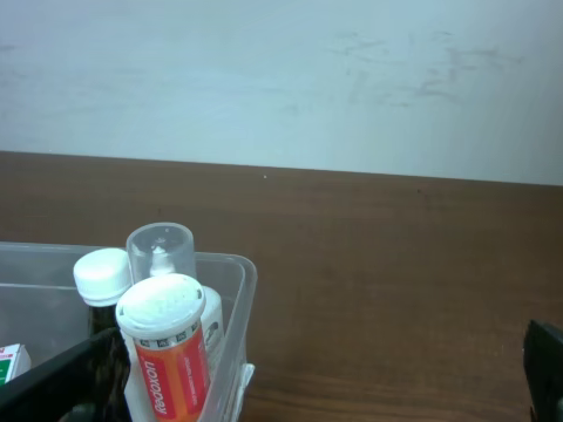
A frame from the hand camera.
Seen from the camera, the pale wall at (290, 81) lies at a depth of 58 cm.
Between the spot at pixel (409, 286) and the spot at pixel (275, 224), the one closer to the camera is the spot at pixel (409, 286).
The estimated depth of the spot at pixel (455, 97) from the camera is 55 cm.
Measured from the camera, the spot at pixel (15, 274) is 27 cm away.
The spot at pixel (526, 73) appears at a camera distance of 52 cm.
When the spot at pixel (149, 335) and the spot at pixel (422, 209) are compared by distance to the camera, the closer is the spot at pixel (149, 335).
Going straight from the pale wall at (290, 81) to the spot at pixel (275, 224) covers 24 cm.
